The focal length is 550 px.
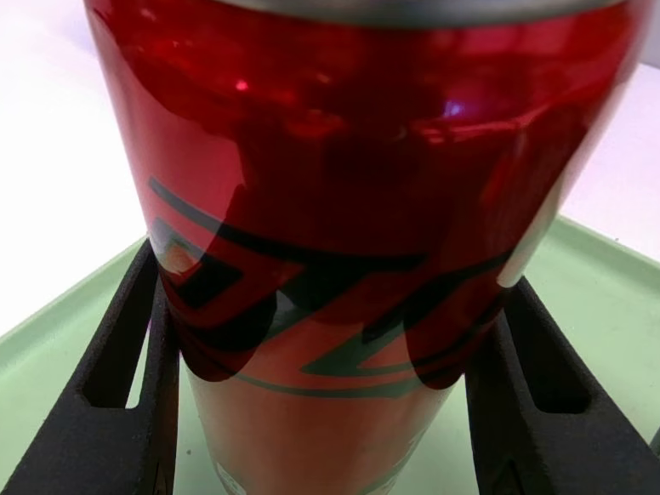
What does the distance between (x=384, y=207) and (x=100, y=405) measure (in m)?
0.057

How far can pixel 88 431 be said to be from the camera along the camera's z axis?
0.253 ft

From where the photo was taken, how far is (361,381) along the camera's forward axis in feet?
0.302

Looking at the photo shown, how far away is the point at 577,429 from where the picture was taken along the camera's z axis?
0.280 ft

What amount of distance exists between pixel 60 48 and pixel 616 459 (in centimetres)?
45.0

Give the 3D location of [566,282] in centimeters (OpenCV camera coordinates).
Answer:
(10.3, 1.6, 25.5)

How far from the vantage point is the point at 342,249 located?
0.073m

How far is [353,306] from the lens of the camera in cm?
7.9

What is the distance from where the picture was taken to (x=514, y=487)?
8.8cm

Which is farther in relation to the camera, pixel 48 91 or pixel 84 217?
pixel 48 91

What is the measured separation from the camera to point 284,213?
71 millimetres

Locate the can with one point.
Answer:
(346, 166)

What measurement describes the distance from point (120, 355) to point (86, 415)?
0.67 inches

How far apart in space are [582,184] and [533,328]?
0.719ft

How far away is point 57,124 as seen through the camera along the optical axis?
0.342m

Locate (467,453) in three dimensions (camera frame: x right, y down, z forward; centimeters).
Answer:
(4.9, 7.4, 20.3)

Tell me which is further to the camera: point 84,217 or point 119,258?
point 84,217
